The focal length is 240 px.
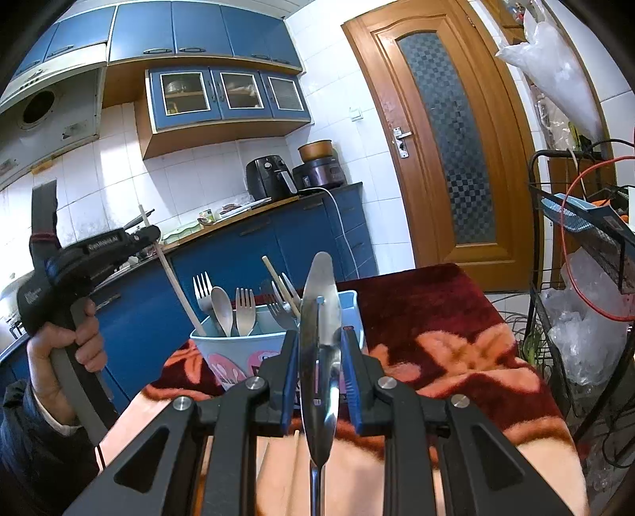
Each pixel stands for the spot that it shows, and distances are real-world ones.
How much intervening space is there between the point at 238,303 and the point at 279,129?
5.294ft

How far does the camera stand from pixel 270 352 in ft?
0.716

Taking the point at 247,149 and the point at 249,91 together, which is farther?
the point at 247,149

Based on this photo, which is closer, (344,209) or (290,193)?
(290,193)

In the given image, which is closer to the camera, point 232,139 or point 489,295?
point 489,295

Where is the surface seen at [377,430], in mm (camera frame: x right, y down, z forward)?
(19, 51, 66)

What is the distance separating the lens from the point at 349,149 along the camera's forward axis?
4.745ft

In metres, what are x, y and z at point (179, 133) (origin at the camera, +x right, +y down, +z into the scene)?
(-0.672, -0.689, 0.890)

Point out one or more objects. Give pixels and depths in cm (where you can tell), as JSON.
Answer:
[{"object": "wire rack", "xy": [612, 257]}, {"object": "metal spoon", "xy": [320, 318], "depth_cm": 12.4}, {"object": "holder", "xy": [238, 349], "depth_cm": 22.6}, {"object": "chopstick", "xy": [177, 286]}]

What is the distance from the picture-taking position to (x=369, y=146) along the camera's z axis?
1352 mm

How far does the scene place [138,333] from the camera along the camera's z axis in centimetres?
61.2

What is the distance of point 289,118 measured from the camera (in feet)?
4.344

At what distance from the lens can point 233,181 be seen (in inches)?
54.93

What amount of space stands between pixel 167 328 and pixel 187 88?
113.1cm

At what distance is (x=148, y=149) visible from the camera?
863 millimetres

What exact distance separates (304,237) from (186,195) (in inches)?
28.54

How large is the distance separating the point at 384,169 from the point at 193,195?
115.5 cm

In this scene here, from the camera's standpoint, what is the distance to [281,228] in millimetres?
1059
